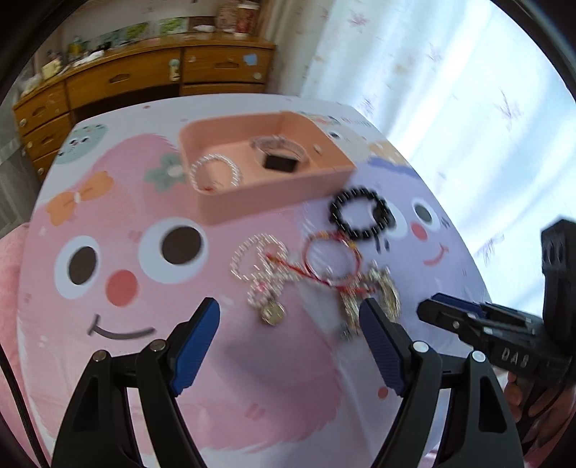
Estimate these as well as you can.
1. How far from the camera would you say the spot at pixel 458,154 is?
Around 283 mm.
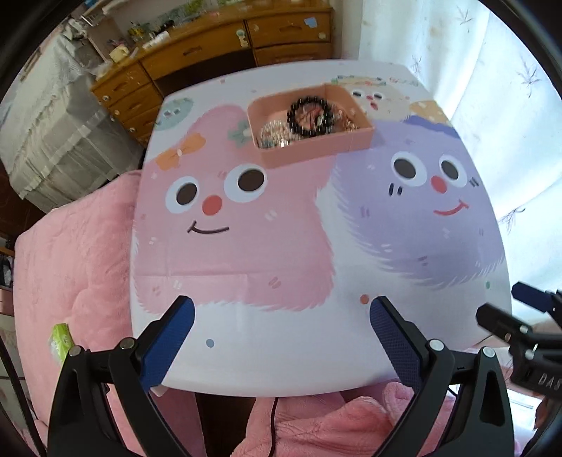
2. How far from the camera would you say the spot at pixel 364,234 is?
Around 275 mm.
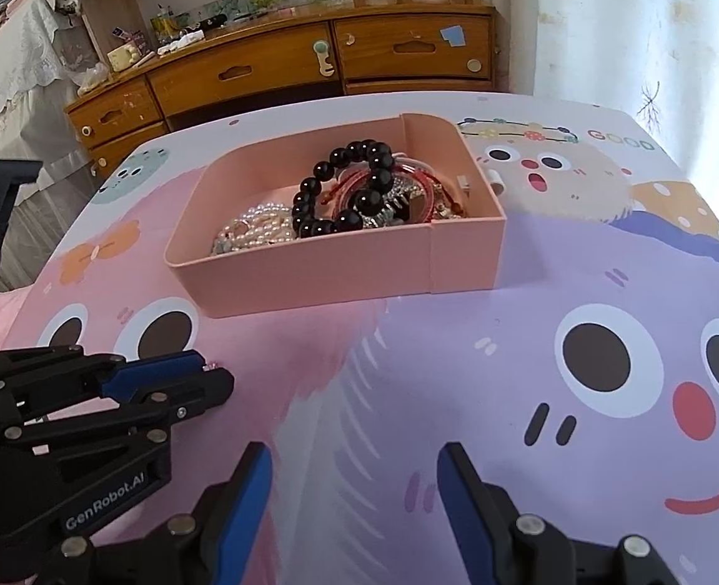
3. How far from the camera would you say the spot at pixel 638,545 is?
Around 54 mm.
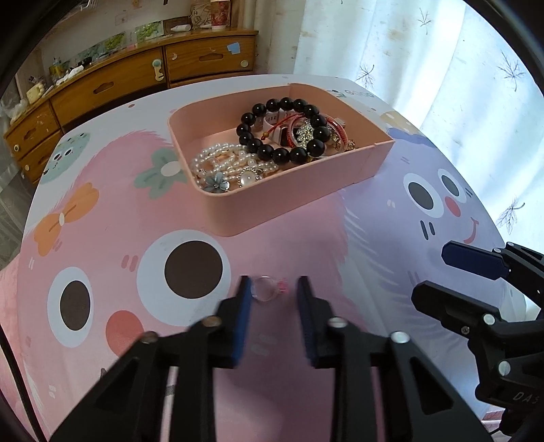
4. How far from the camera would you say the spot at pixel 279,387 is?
Around 99 mm.
